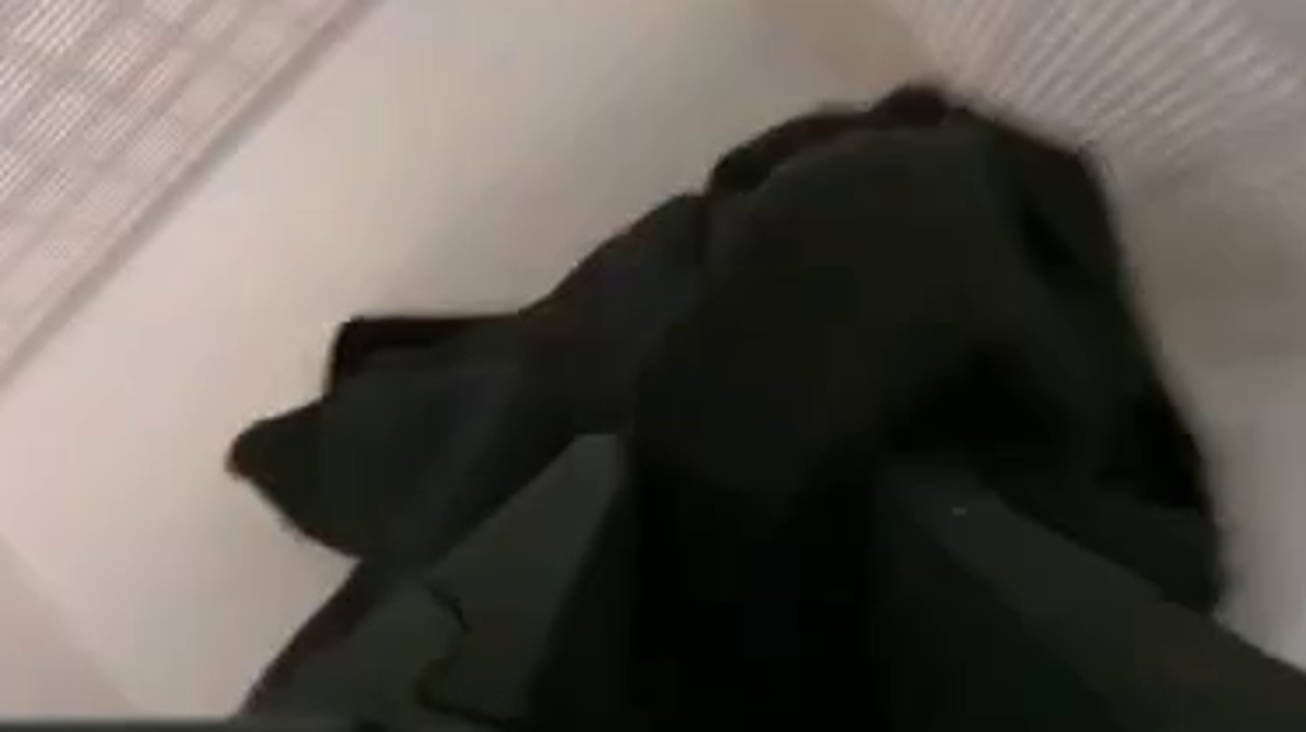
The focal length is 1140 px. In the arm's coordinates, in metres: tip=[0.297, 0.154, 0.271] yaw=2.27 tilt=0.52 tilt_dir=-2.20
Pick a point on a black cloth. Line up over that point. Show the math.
Black cloth: pixel (779, 464)
Spot straight below the gripper: (745, 489)
Gap right in the picture: about 0.003 m
Gap up in the picture: about 0.002 m
Picture right, in the arm's axes = (cos(yaw), sin(yaw)) = (cos(2.27), sin(2.27)) = (-0.644, 0.765)
Picture up, in the arm's axes = (-sin(yaw), cos(yaw)) = (-0.765, -0.644)
Move = gap right * picture right + gap up * picture up = 0.003 * (-0.644, 0.765) + 0.002 * (-0.765, -0.644) = (-0.003, 0.001) m
Goal = tip + move = (0.297, 0.154) + (-0.003, 0.001) = (0.294, 0.155) m
Distance to move = sqrt((-0.003)^2 + 0.001^2) = 0.003 m
Lined up to begin with (within 0.02 m)? 0.003 < 0.02, so yes
